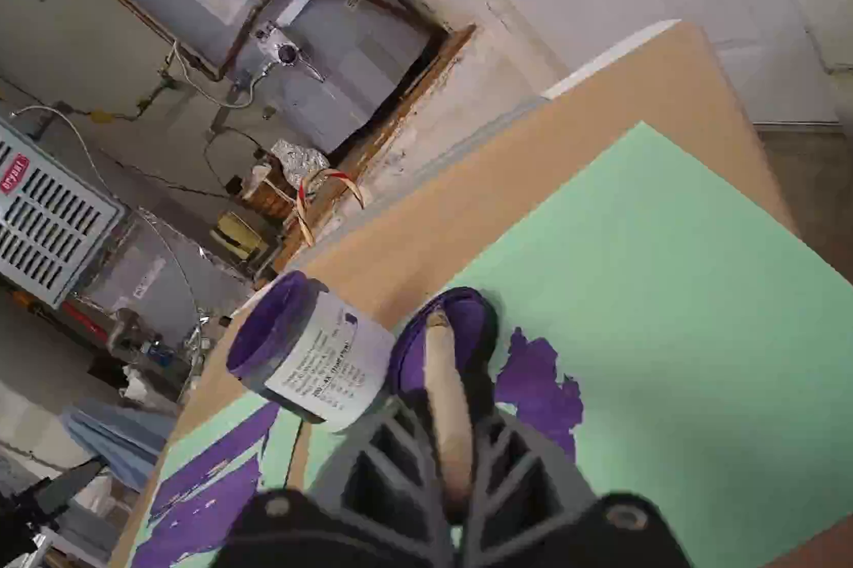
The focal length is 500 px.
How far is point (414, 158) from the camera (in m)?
1.623
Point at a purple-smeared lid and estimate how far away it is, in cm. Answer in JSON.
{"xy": [466, 305], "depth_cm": 27.0}
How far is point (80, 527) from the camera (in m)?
1.069
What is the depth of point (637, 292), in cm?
20.0
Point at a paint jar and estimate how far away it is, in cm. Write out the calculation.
Location: (307, 351)
Endpoints: (282, 405), (353, 307)
Apparent size = √((353 − 282)² + (405 − 307)²) = 121 px
Physical size ≈ 6.6 cm
Distance from the camera = focal length × physical size / apparent size = 500 × 6.6 / 121 = 27.3 cm
